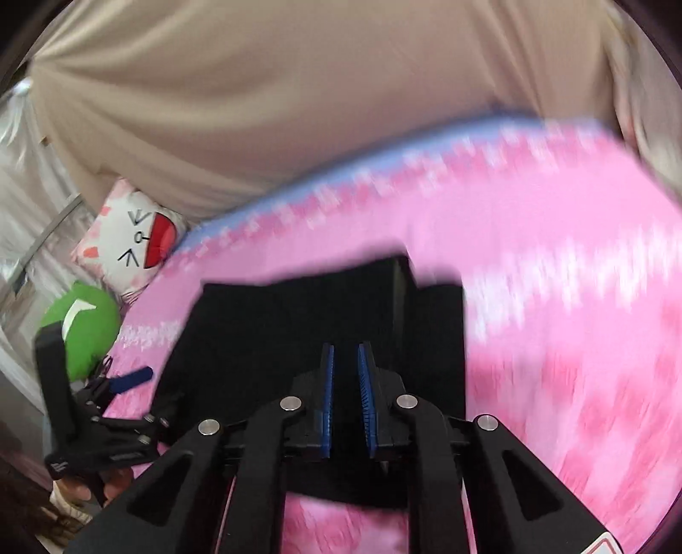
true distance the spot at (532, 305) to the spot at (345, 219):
28.9 cm
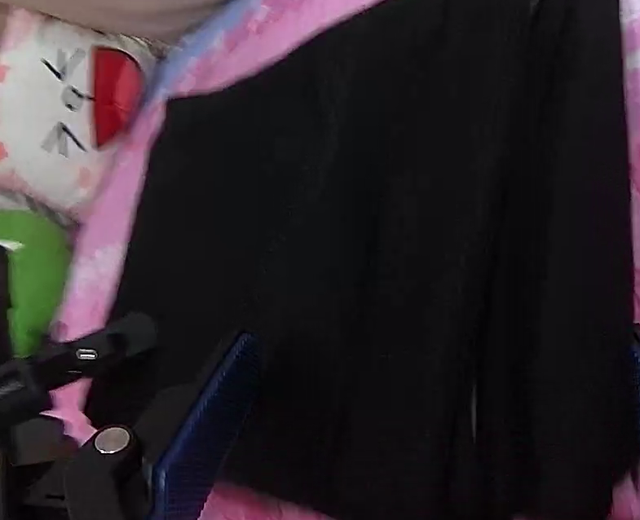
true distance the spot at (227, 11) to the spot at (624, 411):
75.7 cm
